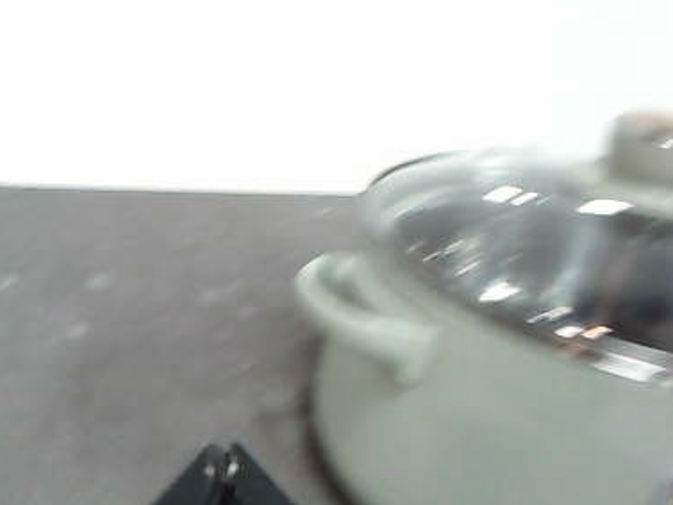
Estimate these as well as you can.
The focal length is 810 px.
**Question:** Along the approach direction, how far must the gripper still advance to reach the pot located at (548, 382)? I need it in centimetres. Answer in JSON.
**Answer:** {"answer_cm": 14.9}

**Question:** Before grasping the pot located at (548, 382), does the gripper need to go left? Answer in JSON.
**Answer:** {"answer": false}

